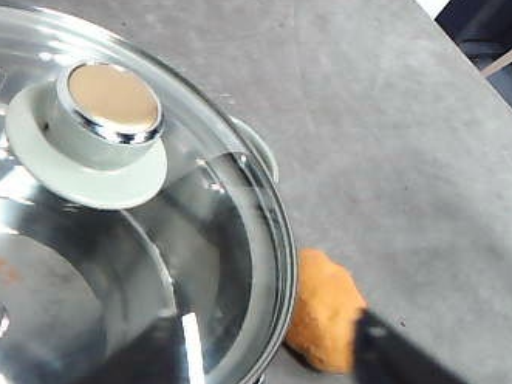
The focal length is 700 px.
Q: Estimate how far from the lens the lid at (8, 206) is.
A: 0.404 metres.
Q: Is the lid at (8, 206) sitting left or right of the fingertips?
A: Left.
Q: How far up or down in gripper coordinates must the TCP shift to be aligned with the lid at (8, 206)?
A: Down: 0.078 metres.
